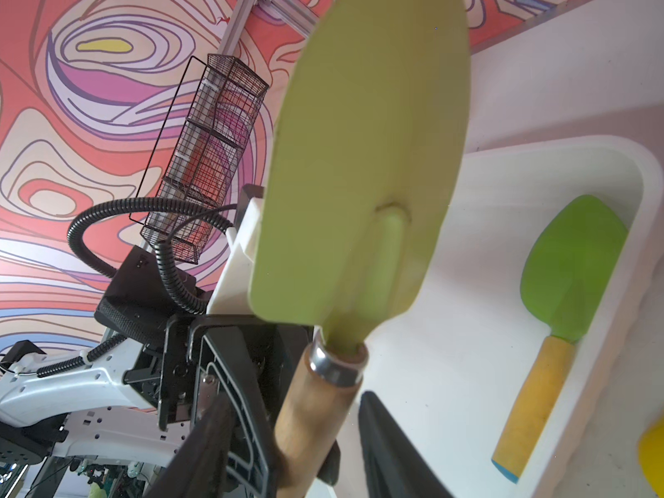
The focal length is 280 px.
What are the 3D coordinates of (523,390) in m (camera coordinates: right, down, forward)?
(0.143, 0.100, 0.233)

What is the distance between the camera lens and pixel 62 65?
45.9 cm

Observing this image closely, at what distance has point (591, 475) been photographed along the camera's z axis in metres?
0.212

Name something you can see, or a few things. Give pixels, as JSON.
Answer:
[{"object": "storage box", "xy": [640, 172]}]

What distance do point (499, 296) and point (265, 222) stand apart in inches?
11.84

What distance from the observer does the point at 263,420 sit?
0.399 ft

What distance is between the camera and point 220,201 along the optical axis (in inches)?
24.57

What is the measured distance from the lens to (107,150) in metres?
0.521

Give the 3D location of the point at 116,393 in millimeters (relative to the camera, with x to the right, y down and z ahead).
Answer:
(-218, 137, 255)

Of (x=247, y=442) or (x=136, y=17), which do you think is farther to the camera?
(x=136, y=17)

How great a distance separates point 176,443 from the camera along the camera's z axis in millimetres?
393

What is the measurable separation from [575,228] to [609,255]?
0.034 metres

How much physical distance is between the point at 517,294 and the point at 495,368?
0.068m

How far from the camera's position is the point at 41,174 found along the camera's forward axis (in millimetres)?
480

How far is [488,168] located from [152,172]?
2.017 feet

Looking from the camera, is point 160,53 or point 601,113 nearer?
point 601,113

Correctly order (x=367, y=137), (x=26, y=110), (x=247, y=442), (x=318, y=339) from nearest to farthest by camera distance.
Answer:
(x=367, y=137)
(x=318, y=339)
(x=247, y=442)
(x=26, y=110)

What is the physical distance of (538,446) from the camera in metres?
0.183
